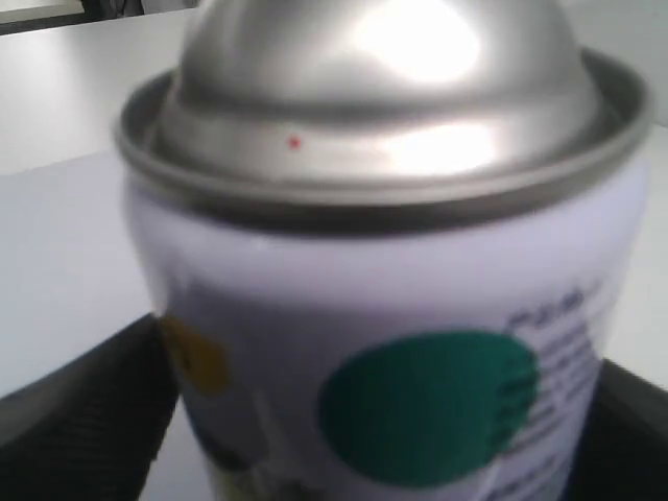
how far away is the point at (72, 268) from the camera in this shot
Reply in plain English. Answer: The camera sees the point at (72, 268) at a depth of 26.9 cm.
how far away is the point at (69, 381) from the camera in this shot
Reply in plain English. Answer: The camera sees the point at (69, 381) at a depth of 8.1 cm.
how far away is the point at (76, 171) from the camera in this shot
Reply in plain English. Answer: The camera sees the point at (76, 171) at a depth of 37.1 cm.
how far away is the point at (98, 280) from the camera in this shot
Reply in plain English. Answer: The camera sees the point at (98, 280) at a depth of 25.9 cm.
